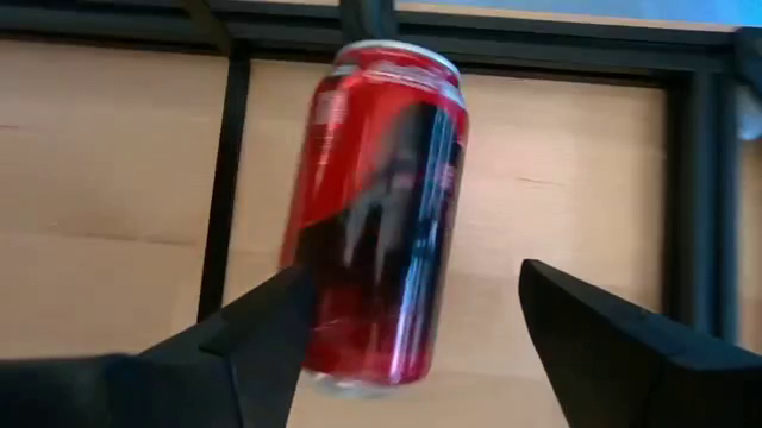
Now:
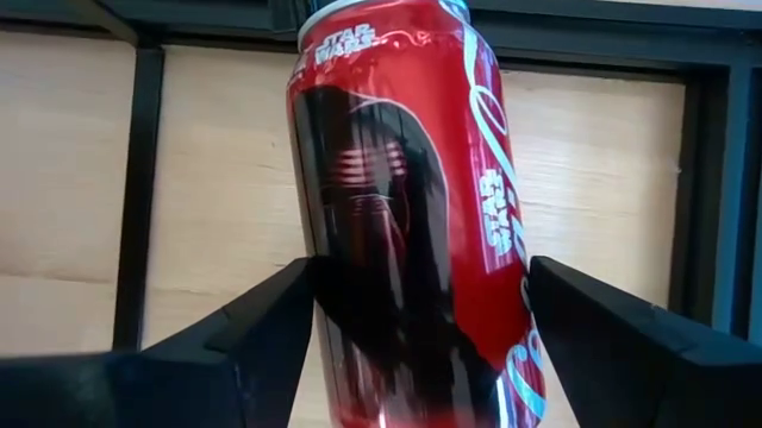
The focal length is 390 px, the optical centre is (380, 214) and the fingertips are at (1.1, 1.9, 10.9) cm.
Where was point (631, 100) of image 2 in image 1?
[619, 99]
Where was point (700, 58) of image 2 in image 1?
[670, 66]
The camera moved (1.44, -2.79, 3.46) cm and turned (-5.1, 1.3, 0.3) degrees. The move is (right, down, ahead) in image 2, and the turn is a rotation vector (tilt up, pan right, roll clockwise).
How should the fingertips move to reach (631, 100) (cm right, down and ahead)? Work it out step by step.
Same point in image 1: (619, 99)
Lens distortion: small
Without the rotation = (619, 99) rotated by (5.1, -1.3, -0.3) degrees = (613, 61)
Shift in y = 61 − 100 = -39 px
Pixels from centre = 61 − 214 = -153 px
Depth = (focal length × move down − pixels from centre × move ahead) / shift = (390 × (-2.79) − (-153) × 3.46) / (-39) = (-1088.1 − (-529.38)) / (-39) = -558.72 / (-39) = 14.3 cm
Right of the camera ≈ 9.3 cm
Down from the camera ≈ -4.3 cm
Offset = (right, down, depth) − fingertips = (9.3, -4.3, 14.3) − (1.1, 1.9, 10.9) = (8.2, -6.2, 3.4) cm
Would the fingertips close on that exact spot? no
